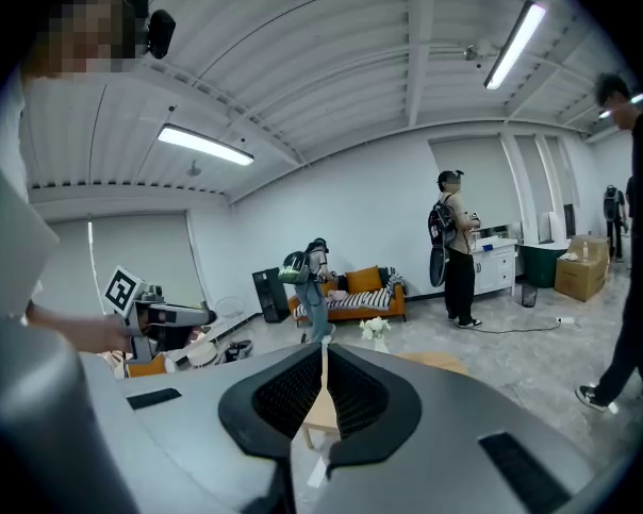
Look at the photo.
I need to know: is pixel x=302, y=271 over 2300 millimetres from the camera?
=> no
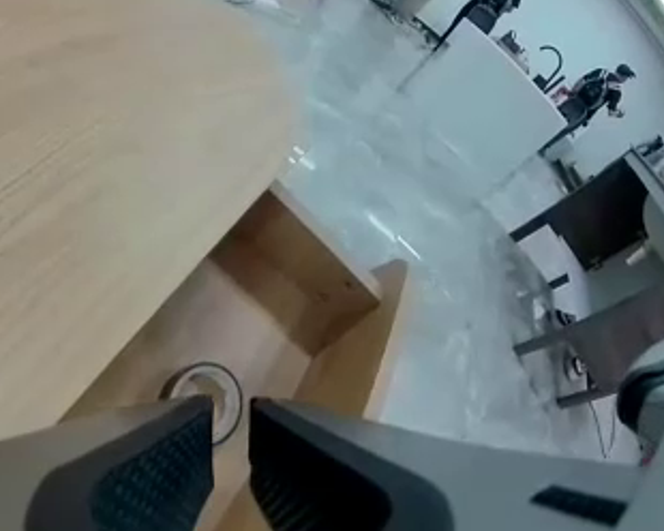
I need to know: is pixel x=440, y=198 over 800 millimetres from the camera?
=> yes
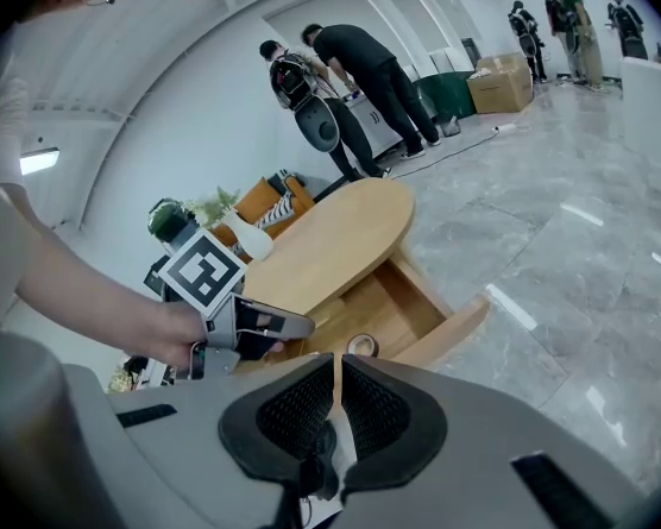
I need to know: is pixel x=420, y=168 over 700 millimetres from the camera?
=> yes
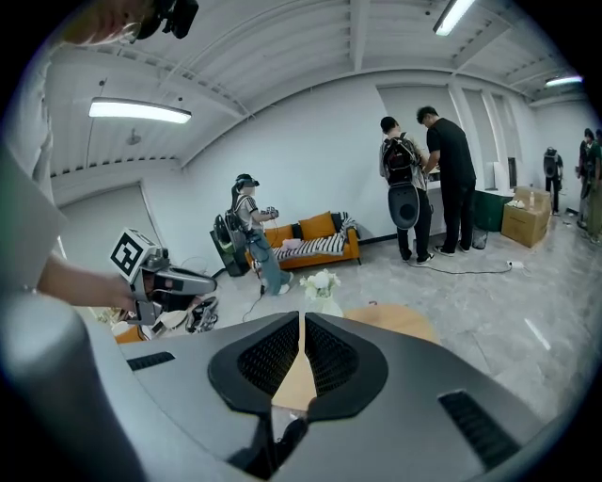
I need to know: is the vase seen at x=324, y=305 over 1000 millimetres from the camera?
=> no
